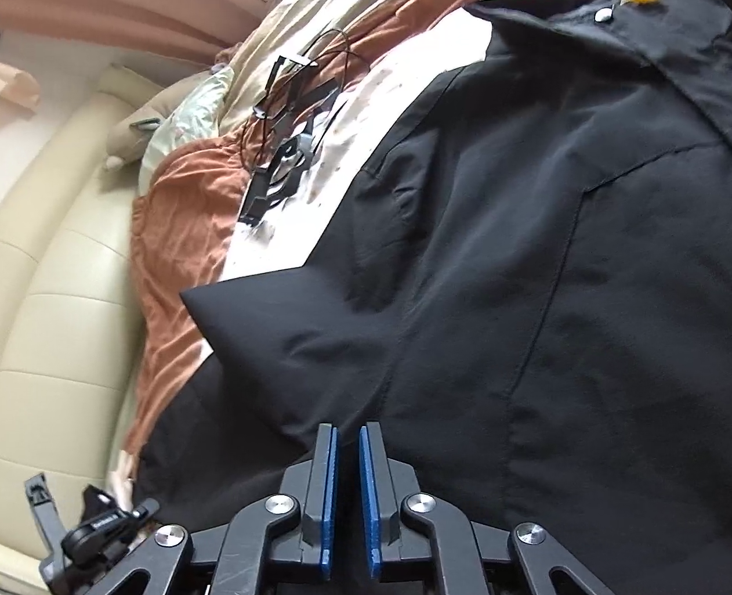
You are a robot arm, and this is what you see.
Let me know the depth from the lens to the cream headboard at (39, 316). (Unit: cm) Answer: 59.5 cm.
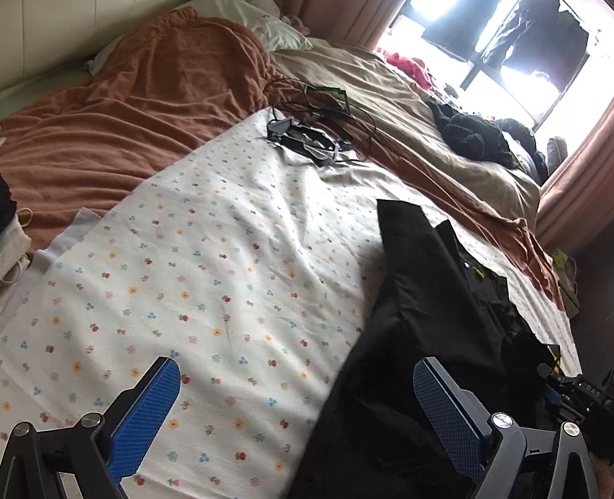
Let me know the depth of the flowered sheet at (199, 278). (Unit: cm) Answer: 24.5 cm.
